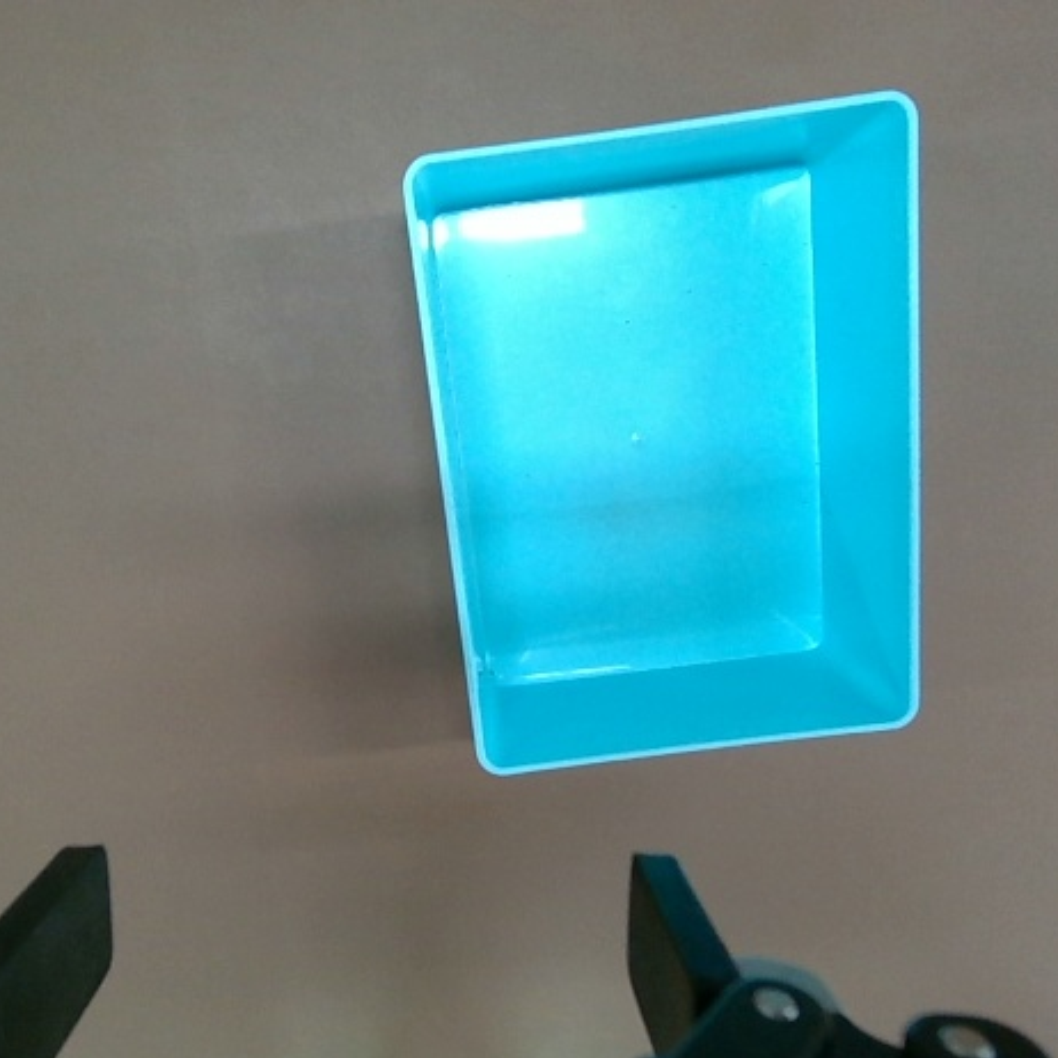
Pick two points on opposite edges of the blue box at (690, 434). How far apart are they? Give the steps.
Physical size ≈ 25.4 cm
Opposite edges: (441, 465), (918, 406)
Apparent size = √((918 − 441)² + (465 − 406)²) = 481 px
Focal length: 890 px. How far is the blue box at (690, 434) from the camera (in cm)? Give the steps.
Distance = focal length × physical size / apparent size = 890 × 25.4 / 481 = 47.0 cm
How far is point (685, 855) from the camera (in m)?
0.610
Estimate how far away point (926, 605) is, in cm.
56.4
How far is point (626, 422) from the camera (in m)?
0.534
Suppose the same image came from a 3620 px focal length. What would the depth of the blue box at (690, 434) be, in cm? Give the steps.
Distance = focal length × physical size / apparent size = 3620 × 25.4 / 481 = 191.2 cm
